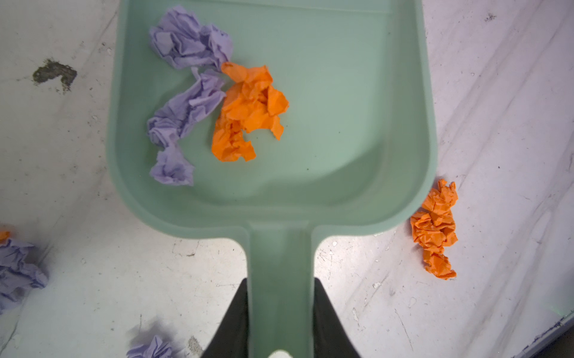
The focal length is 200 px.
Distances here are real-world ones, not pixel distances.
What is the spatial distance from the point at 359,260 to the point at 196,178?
0.540 ft

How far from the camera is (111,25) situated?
17.0cm

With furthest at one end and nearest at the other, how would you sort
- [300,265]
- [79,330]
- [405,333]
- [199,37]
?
[405,333], [79,330], [199,37], [300,265]

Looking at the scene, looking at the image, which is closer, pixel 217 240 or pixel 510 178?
pixel 217 240

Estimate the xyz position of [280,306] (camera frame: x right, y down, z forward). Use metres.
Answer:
(-0.001, 0.044, 0.073)

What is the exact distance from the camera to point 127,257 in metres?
0.171

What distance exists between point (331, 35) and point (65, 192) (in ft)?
0.758

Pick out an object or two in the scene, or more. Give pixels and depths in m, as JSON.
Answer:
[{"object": "paper scraps", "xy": [248, 111], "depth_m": 0.095}, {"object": "table", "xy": [497, 93], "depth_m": 0.207}, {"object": "dustpan", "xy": [341, 108], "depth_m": 0.113}]

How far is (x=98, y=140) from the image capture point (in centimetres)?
16.9

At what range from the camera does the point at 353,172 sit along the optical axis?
113mm

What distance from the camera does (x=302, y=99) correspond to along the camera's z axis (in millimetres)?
112

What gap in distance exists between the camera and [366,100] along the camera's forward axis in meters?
0.114

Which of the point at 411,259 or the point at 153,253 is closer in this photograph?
the point at 153,253

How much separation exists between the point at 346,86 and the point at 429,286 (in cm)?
20.5

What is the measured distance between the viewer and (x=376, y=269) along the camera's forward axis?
194 mm

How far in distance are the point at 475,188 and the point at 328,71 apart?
0.204 m

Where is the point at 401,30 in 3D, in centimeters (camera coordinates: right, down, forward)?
(6.5, -7.4, 11.0)

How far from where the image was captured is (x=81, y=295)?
0.168 meters
